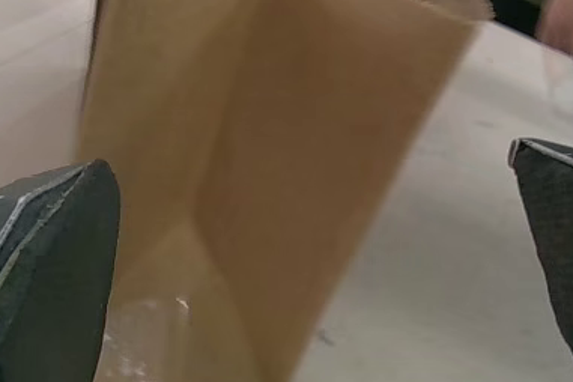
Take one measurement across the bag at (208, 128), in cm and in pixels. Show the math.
Physical size: about 8.6 cm
Endpoints: (90, 64), (373, 217)
Size in the image = sqrt((373 - 90)^2 + (217 - 64)^2) = 322 px
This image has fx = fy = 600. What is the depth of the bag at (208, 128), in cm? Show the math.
Distance = focal length * physical size / size in the image = 600 * 8.6 / 322 = 16.0 cm
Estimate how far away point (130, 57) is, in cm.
15.0
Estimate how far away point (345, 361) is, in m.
0.23
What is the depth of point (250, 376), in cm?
20.7
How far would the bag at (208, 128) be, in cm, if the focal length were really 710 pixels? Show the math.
Distance = focal length * physical size / size in the image = 710 * 8.6 / 322 = 19.0 cm
